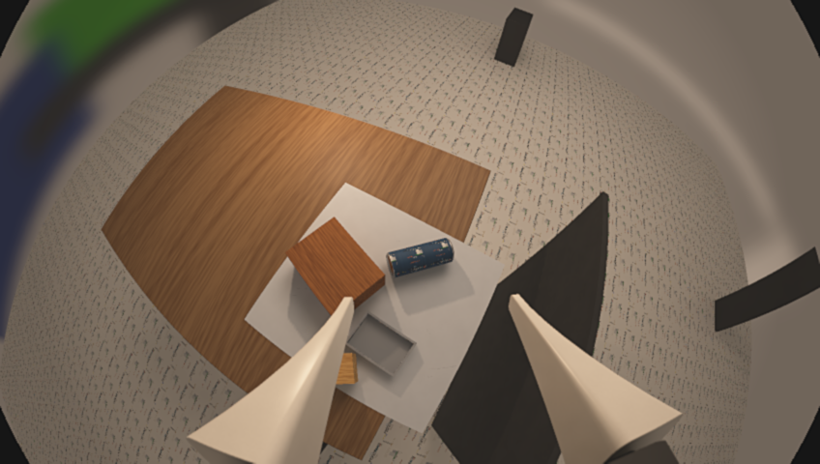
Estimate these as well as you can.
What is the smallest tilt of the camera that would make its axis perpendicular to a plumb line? Approx. 63 degrees.
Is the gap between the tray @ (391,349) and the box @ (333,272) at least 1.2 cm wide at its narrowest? Yes.
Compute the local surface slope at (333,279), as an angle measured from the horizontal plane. Approx. 0 degrees.
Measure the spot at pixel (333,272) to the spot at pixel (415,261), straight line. Approx. 15.9 cm.
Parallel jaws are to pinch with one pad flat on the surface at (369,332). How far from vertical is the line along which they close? Approx. 0 degrees.
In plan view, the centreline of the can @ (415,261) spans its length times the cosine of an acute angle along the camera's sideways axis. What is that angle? Approx. 17 degrees.
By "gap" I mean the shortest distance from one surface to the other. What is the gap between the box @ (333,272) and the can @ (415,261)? Approx. 1.6 cm.
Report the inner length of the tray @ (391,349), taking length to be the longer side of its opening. Approx. 10.5 cm.
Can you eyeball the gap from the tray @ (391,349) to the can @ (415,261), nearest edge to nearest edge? Approx. 8.3 cm.
